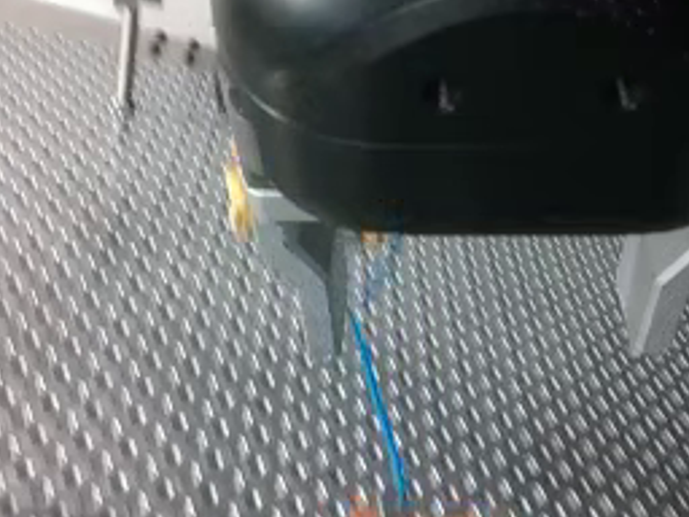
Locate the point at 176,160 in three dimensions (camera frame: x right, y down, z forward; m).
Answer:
(-0.123, -0.072, 0.620)

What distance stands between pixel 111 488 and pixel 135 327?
111mm

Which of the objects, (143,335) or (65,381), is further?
(143,335)

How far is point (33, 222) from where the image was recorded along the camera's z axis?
52.1 cm

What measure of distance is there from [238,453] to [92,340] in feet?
0.34

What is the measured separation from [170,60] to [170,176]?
196 millimetres

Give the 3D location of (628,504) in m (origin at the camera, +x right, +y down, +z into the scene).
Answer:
(0.158, 0.137, 0.440)

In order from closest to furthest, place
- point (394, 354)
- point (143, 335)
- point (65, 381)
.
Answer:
point (65, 381)
point (143, 335)
point (394, 354)

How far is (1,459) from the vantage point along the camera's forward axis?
1.242 feet

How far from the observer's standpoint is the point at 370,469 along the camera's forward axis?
42.0cm

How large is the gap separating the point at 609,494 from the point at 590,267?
0.24 metres

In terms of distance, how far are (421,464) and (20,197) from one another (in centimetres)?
30.3

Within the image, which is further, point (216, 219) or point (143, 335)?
point (216, 219)

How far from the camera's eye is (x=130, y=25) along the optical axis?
62.8 centimetres

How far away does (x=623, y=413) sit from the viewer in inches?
19.91

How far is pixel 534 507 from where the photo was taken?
1.391ft

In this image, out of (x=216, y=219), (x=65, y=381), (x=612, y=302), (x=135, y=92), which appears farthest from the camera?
(x=135, y=92)

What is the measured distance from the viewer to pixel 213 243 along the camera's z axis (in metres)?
0.55

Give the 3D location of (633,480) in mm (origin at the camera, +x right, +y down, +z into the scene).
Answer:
(167, 129, 458)

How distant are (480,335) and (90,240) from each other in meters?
0.25

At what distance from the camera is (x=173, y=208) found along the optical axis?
1.863ft

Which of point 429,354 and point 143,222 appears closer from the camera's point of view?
point 429,354

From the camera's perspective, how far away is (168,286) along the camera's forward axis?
50.0cm
